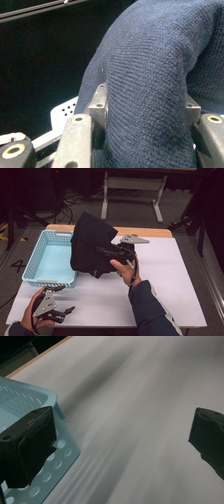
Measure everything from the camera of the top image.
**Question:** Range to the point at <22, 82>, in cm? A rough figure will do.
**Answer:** I'd estimate 104cm.

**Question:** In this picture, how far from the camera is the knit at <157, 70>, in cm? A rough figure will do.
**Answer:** Its depth is about 6cm.

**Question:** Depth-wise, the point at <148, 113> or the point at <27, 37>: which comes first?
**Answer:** The point at <148, 113> is the nearer one.

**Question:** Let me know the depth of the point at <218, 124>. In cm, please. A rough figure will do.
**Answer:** Close to 6cm.

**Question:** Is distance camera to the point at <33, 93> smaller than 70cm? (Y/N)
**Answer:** N.

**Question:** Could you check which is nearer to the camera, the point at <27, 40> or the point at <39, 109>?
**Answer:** That's the point at <27, 40>.

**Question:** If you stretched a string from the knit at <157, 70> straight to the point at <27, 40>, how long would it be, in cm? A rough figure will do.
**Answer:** 108cm or so.

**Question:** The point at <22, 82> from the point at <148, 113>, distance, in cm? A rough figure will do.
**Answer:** Approximately 115cm.

